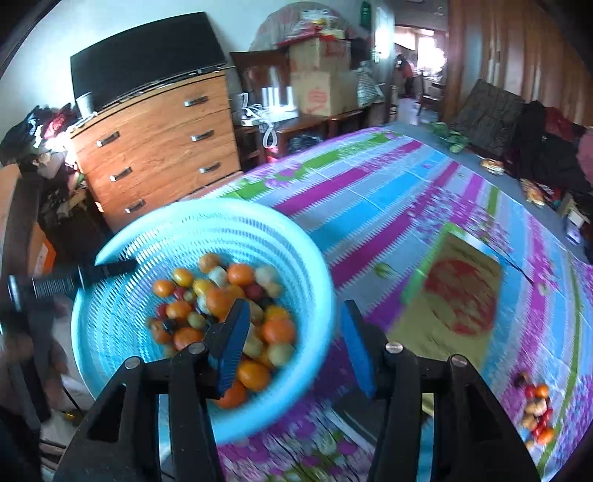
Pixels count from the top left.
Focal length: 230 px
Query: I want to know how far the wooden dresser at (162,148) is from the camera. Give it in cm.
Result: Somewhere near 83 cm.
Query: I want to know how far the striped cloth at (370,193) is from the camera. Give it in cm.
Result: Somewhere near 54 cm.
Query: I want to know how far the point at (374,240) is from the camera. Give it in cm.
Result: Somewhere near 43 cm.
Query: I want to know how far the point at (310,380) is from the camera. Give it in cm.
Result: Somewhere near 17 cm.
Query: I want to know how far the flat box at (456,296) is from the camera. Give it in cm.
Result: Somewhere near 21 cm.
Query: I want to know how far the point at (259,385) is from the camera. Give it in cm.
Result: Somewhere near 21 cm.
